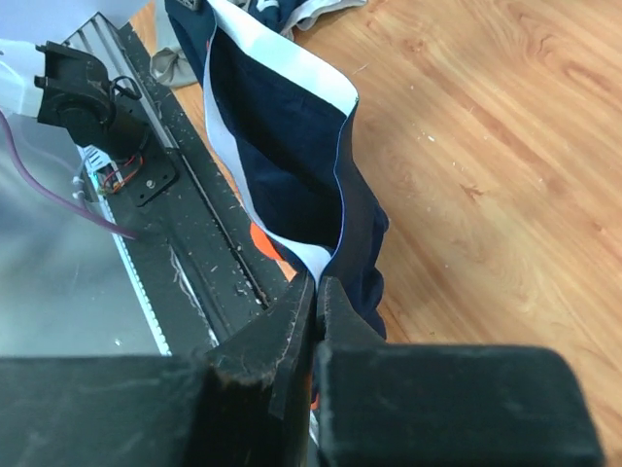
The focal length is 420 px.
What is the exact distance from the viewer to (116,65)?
67.1 centimetres

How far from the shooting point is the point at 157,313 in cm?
49.2

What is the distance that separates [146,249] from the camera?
20.80 inches

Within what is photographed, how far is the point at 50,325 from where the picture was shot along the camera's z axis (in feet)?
1.803

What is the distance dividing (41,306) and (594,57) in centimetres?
71.1

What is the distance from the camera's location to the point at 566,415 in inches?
1.16

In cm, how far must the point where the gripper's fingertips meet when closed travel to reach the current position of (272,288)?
31.1

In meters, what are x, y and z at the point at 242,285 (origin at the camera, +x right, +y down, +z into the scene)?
(-0.075, 0.057, 0.466)

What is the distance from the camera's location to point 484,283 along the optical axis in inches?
14.65

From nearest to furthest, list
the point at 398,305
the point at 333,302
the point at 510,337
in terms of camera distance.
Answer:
1. the point at 333,302
2. the point at 510,337
3. the point at 398,305

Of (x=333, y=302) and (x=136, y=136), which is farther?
(x=136, y=136)

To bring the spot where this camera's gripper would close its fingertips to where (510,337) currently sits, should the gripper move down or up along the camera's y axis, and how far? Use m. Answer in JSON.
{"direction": "down", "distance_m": 0.073}

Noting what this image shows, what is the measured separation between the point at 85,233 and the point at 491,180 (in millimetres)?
516

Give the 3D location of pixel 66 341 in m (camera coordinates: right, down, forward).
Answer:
(-0.302, 0.133, 0.532)

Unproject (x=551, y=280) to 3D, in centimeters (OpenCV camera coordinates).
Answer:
(21.1, 4.1, 35.2)

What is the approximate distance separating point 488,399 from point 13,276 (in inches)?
28.30

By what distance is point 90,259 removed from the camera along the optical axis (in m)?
0.559

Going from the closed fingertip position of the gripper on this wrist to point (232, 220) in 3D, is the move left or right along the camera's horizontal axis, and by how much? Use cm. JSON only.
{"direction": "left", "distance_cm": 9.4}

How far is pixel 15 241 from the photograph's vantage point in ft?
2.053

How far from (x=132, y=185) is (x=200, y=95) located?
0.500 feet

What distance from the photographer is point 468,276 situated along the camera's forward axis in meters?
0.379

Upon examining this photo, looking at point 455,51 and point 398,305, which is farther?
point 455,51

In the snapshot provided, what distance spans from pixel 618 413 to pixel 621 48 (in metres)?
0.337

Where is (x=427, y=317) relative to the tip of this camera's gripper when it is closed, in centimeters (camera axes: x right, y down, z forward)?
(10.6, 6.1, 23.3)

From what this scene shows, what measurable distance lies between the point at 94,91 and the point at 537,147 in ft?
1.561

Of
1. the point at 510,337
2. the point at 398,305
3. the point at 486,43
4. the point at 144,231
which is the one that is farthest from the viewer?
the point at 144,231

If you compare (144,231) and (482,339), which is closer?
(482,339)
